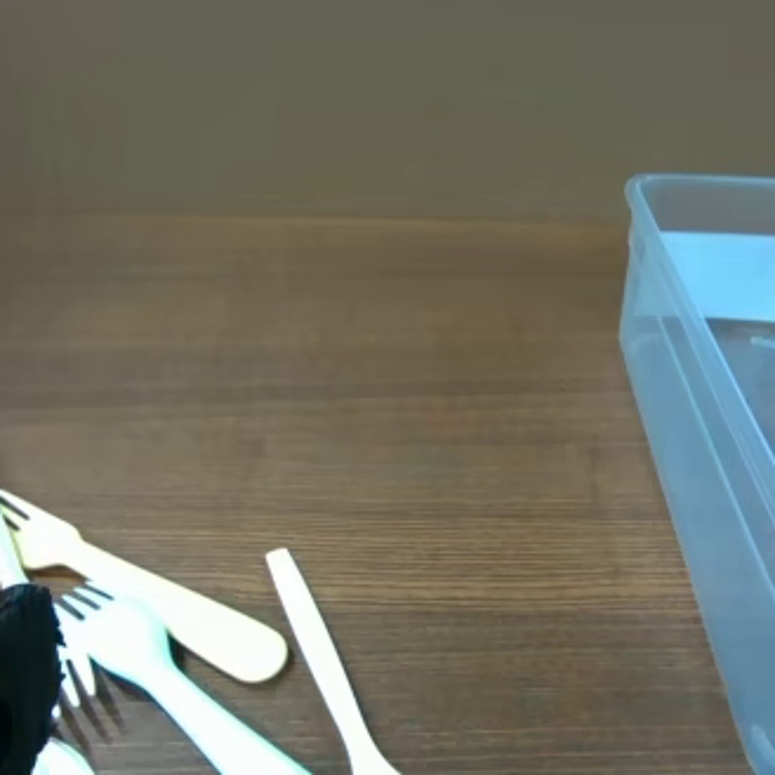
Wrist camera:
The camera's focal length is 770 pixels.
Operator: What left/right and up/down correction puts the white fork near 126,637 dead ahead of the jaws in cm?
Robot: 10.5 cm left and 13.5 cm down
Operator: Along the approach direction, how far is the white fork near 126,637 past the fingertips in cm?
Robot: approx. 12.5 cm
